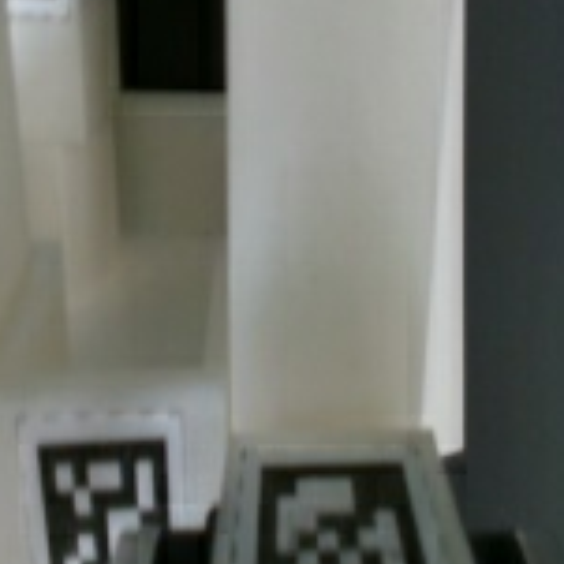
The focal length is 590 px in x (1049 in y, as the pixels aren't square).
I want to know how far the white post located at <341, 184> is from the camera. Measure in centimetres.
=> 8.1 cm
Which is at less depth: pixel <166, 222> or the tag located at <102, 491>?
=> The tag located at <102, 491>
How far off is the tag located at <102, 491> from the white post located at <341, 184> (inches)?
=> 1.8 in
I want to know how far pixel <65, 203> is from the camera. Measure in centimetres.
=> 15.3 cm
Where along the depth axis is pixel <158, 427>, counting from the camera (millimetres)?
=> 90 mm
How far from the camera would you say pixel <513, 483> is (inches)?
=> 8.4 in
